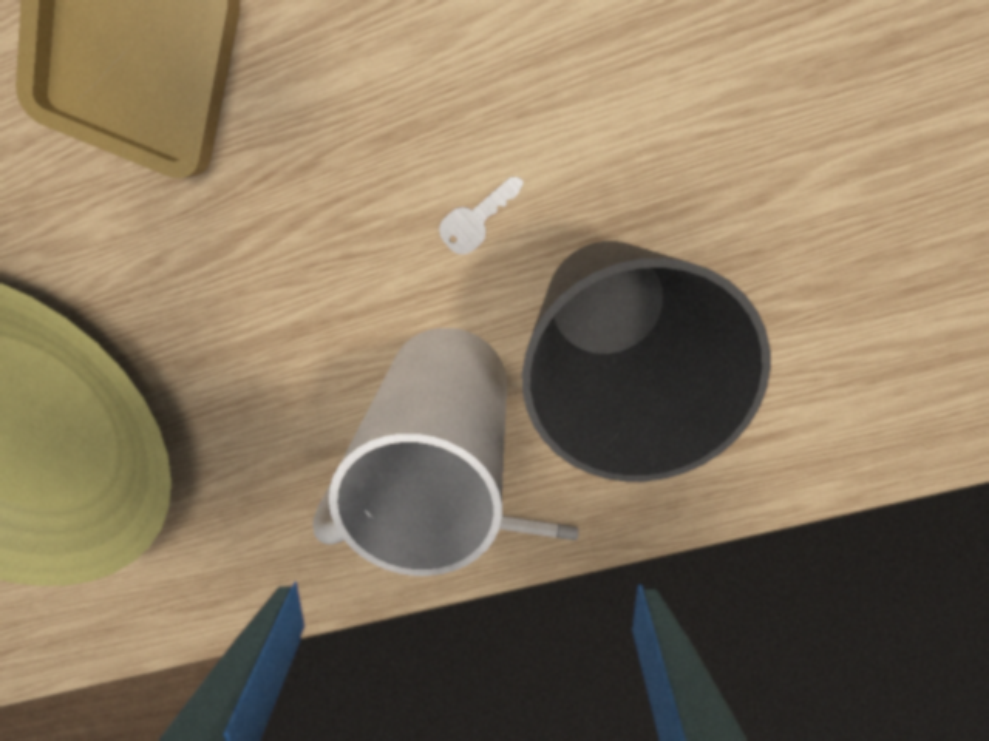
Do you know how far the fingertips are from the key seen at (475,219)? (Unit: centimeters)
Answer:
~18.8 cm
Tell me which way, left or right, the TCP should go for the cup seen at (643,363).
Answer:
right
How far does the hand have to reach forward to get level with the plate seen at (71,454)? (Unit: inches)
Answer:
~7.0 in
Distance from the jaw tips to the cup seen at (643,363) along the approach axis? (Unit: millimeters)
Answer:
~153 mm
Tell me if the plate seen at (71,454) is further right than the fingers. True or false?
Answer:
false
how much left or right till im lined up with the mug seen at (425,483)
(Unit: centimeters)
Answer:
left: 2.9 cm
